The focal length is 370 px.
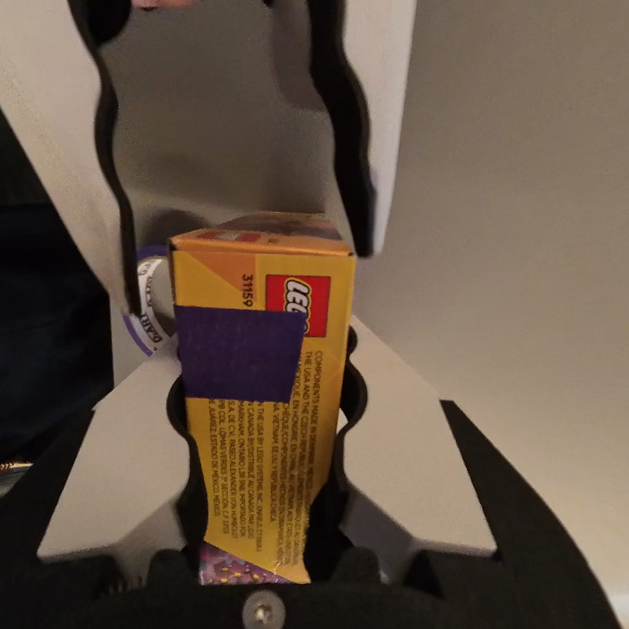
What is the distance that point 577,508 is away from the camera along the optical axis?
9.19 inches

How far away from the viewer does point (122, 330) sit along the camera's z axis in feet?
1.044

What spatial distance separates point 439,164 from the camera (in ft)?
0.691

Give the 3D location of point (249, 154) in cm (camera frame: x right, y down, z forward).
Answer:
(-4.2, -9.7, 24.0)

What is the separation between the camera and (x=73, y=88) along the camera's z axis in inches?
2.88

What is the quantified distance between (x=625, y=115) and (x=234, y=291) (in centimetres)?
19.4

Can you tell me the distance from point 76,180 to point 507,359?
224 mm

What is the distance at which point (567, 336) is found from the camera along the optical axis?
0.697ft

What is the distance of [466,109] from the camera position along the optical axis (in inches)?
7.93

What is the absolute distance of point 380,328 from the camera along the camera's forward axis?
24.4 centimetres

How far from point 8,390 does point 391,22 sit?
36.9 centimetres

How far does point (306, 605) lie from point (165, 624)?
19mm

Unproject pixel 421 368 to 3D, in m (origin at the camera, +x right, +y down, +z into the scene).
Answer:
(0.066, 0.036, 0.241)

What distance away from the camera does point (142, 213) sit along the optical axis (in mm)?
277

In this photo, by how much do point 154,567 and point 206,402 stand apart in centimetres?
4.6

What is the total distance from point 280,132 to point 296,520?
0.209m

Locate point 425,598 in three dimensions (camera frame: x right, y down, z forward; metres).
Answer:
(0.015, 0.040, 0.050)

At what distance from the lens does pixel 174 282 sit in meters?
0.086
